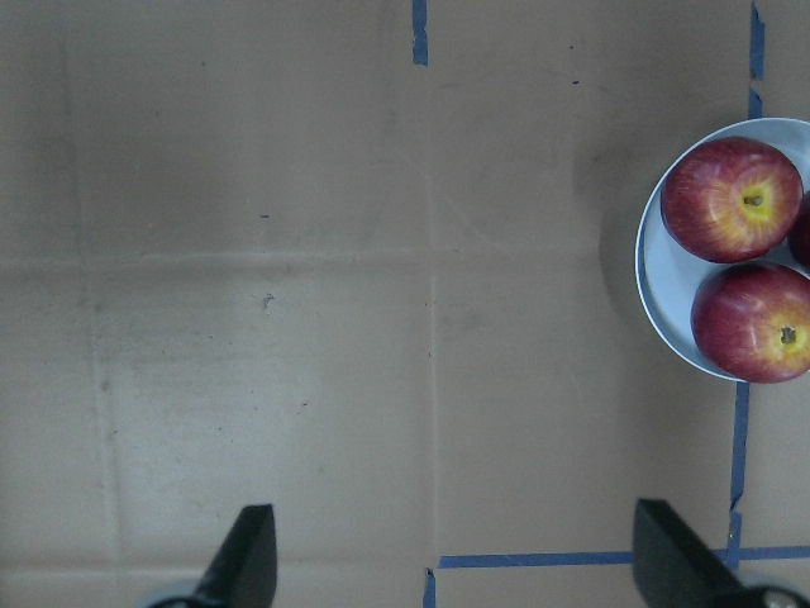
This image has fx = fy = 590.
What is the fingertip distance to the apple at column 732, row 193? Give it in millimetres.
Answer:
About 289 mm straight-line.
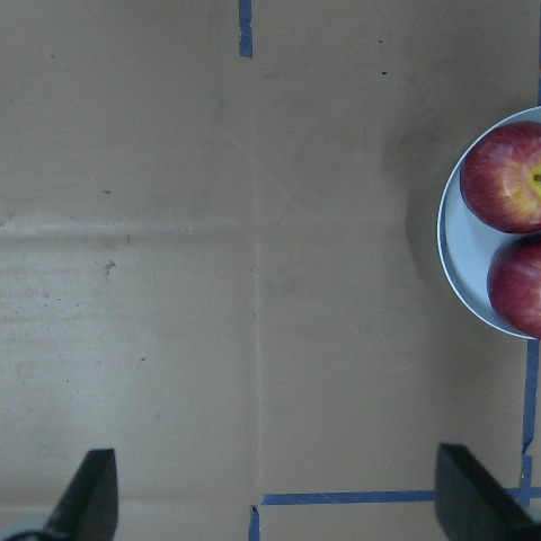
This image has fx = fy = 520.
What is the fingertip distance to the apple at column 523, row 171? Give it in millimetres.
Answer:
About 289 mm straight-line.
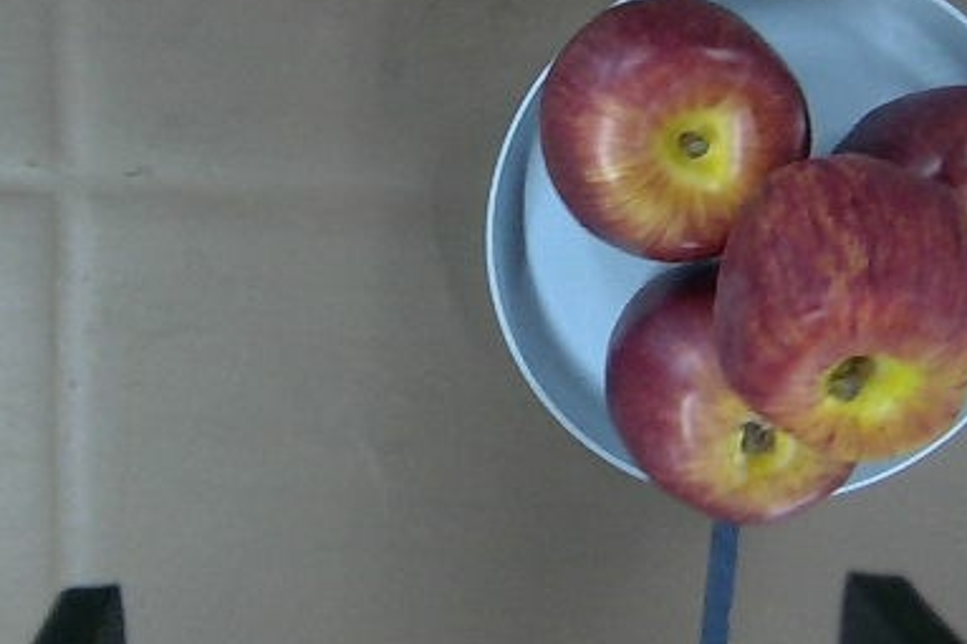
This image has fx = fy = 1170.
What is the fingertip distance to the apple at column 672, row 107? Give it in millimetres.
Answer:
About 189 mm straight-line.
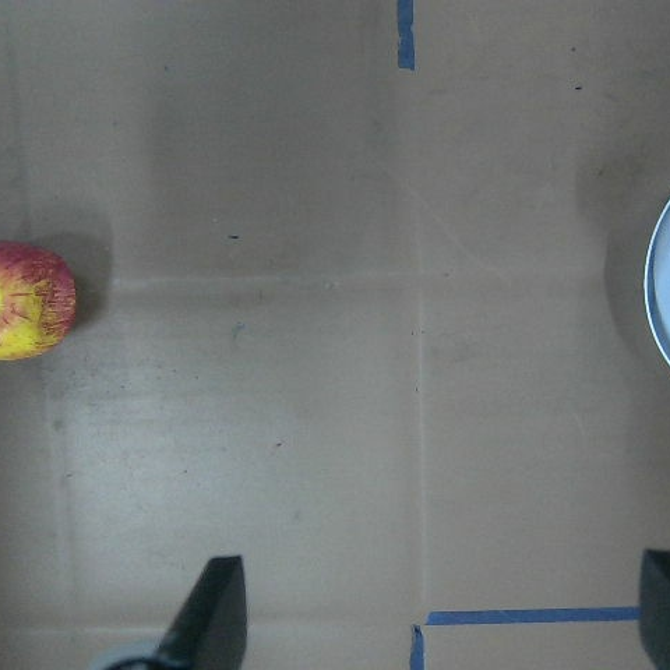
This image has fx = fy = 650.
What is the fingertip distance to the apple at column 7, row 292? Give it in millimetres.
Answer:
About 314 mm straight-line.
